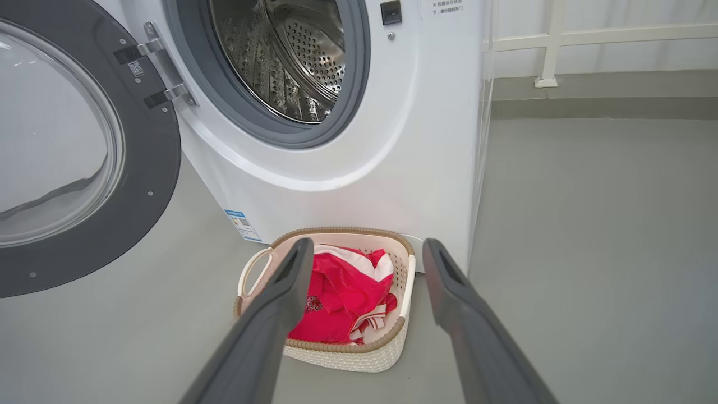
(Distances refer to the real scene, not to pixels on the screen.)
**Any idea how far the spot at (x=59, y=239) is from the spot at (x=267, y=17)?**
656 millimetres.

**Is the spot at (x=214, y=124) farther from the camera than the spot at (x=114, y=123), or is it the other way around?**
The spot at (x=214, y=124).

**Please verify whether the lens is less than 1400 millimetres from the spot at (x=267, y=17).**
Yes.

